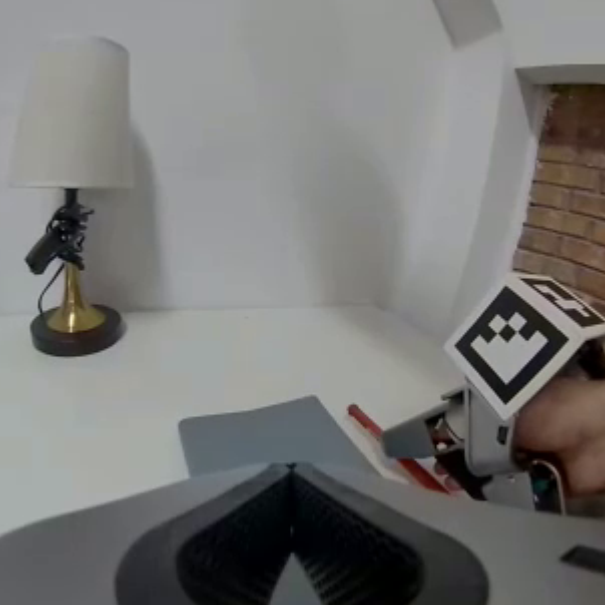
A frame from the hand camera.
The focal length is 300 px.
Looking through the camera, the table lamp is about 25.3 cm away.
